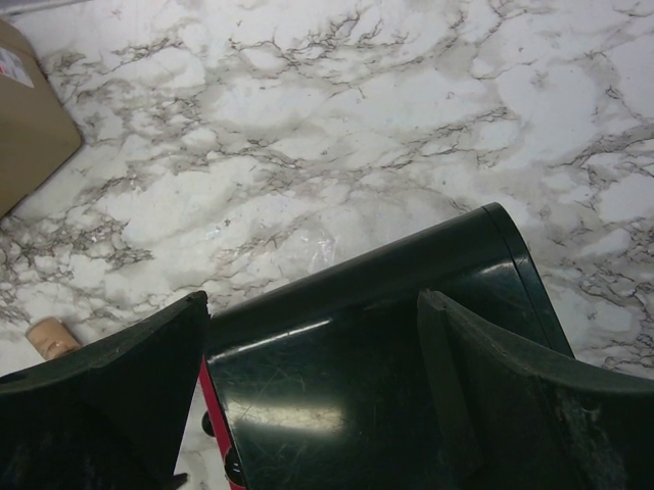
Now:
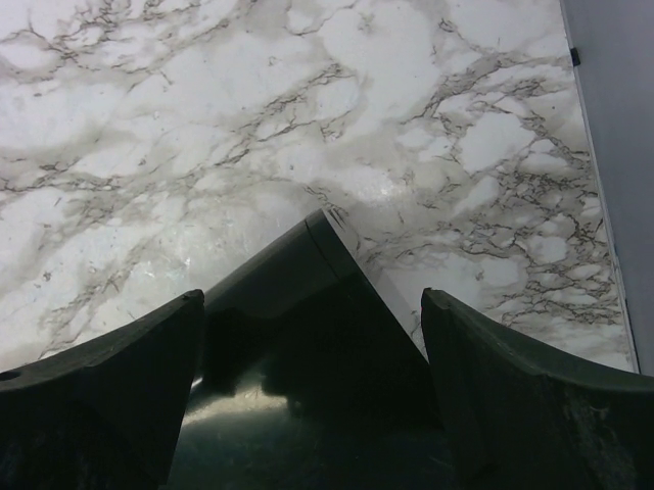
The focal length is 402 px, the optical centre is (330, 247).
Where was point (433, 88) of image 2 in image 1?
[587, 143]
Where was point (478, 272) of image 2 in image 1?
[591, 312]
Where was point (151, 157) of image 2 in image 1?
[332, 150]
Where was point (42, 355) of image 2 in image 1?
[205, 282]
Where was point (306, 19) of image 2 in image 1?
[487, 68]
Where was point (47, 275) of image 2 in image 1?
[227, 221]
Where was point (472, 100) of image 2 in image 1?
[622, 160]
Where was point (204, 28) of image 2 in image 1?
[402, 60]
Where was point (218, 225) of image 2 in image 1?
[370, 215]
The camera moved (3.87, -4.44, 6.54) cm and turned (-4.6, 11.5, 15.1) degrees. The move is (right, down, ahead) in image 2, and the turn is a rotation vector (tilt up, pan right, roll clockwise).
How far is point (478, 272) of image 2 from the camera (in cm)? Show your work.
Match in image 1: (591, 312)
Lens distortion: small
Corrected for the turn = (591, 312) rotated by (4.6, -11.5, -15.1) degrees = (491, 222)
Parallax in y = 222 - 272 = -50 px
Pixels from centre = 222 - 247 = -25 px
Depth = (focal length × move down - pixels from centre × move ahead) / parallax = (402 × (-4.44) - (-25) × 6.54) / (-50) = (-1784.88 - (-163.5)) / (-50) = -1621.38 / (-50) = 32.4 cm
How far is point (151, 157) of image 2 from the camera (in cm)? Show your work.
Match in image 1: (332, 150)
Lens distortion: small
Corrected for the turn = (332, 150) rotated by (4.6, -11.5, -15.1) degrees = (219, 126)
Parallax in x = 219 - 151 = 68 px
Pixels from centre = 219 - 330 = -111 px
Depth = (focal length × move right - pixels from centre × move ahead) / parallax = (402 × 3.87 - (-111) × 6.54) / 68 = (1555.74 - (-725.94)) / 68 = 2281.68 / 68 = 33.6 cm
